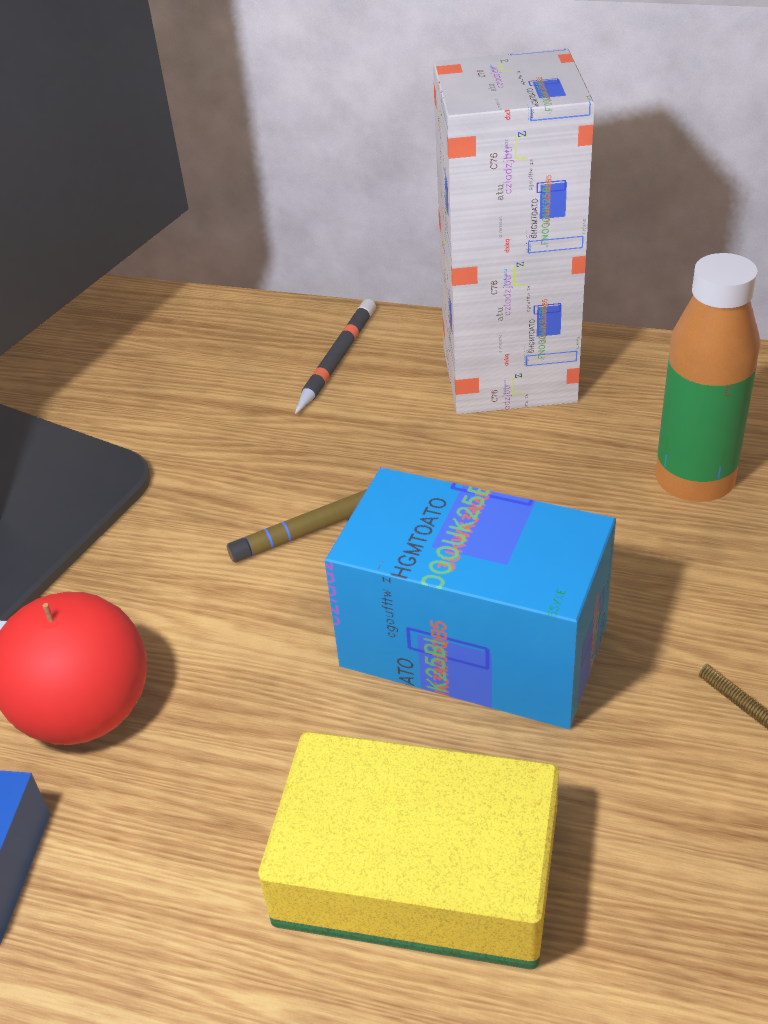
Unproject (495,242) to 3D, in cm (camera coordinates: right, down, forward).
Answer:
(6.1, -14.8, 66.4)

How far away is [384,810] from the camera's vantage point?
494 mm

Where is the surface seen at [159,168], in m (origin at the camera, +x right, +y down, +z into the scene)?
(-0.141, -0.215, 0.756)

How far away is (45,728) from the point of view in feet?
1.787

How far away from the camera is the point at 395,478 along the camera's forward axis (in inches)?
23.16

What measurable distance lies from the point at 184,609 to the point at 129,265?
1.688ft

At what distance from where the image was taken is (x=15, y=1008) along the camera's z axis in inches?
19.09

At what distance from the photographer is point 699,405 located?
2.065 ft

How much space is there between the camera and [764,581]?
0.627 metres

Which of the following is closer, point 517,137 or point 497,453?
point 517,137

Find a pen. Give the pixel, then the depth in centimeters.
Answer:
(336, 353), 78.4 centimeters

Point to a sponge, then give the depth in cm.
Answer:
(414, 848), 48.0 cm

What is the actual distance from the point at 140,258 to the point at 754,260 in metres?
0.514

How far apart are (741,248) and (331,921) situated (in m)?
0.614

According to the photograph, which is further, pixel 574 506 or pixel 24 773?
pixel 574 506

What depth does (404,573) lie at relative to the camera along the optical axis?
54.1 cm

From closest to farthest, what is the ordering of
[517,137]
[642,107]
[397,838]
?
[397,838]
[517,137]
[642,107]

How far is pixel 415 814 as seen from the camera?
1.613ft

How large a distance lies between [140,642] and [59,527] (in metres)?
0.137
